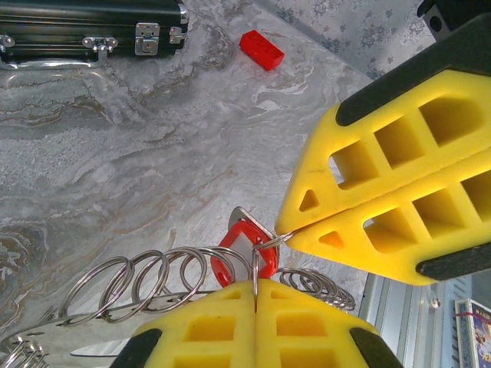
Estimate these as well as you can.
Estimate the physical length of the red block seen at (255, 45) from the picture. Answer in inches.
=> 2.7 in
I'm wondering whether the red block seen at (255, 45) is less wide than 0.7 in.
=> no
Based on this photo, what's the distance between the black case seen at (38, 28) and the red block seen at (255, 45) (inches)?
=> 10.7 in
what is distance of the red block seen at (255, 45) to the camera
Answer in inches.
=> 17.7 in
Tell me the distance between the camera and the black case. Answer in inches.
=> 11.4 in
